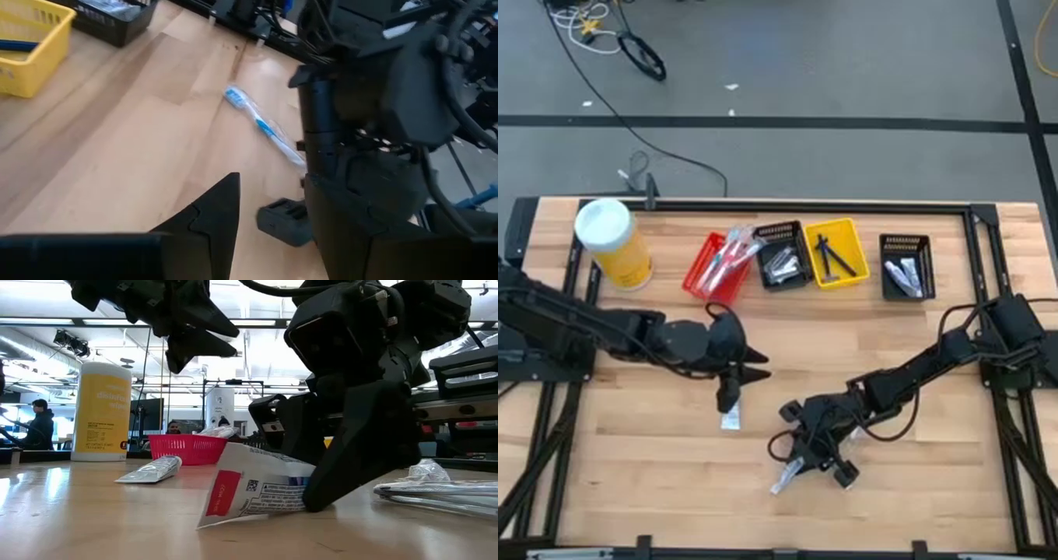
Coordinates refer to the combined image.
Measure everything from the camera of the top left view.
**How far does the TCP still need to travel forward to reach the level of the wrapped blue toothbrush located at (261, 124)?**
The wrapped blue toothbrush located at (261, 124) is 25.4 centimeters ahead.

